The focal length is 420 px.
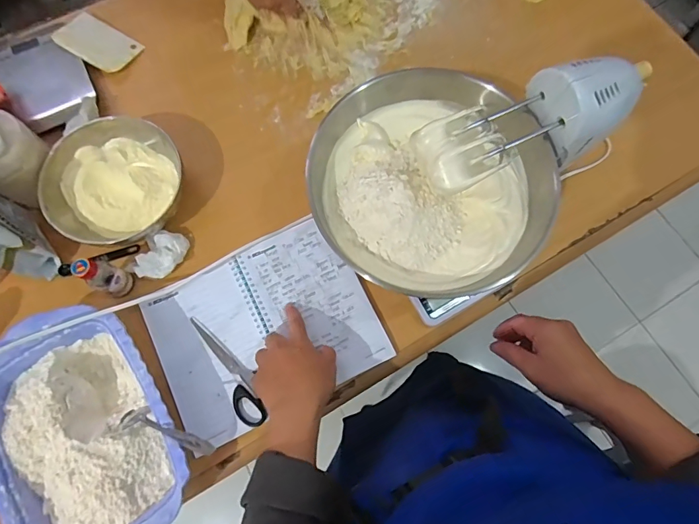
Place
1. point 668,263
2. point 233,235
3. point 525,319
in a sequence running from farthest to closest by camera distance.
point 668,263 > point 233,235 > point 525,319

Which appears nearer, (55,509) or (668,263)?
(55,509)

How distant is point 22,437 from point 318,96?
0.562 metres

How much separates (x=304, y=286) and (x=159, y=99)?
36.3cm

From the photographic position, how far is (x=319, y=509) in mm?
339

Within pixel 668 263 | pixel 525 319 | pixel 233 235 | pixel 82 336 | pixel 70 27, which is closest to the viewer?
pixel 525 319

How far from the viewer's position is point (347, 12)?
652mm

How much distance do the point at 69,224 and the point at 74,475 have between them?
1.002 ft

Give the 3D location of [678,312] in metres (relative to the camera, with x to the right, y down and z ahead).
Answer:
(1.068, 0.164, 1.364)

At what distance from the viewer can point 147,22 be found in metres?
0.666

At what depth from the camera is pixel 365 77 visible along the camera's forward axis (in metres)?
0.643

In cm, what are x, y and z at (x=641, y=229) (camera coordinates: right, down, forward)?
(95.7, -10.7, 137.8)

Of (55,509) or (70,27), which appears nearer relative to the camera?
(55,509)

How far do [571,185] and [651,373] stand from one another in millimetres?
1020

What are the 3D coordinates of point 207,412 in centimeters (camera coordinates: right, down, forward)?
(-17.0, 18.0, 50.3)

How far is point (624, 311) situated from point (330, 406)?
4.001 ft

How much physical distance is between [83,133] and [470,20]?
1.989 feet

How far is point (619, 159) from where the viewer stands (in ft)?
1.987

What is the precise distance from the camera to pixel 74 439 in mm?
439

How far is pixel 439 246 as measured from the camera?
1.536ft

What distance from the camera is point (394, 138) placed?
52.0 centimetres

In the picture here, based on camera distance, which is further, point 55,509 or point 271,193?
point 271,193

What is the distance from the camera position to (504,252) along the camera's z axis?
46.1cm
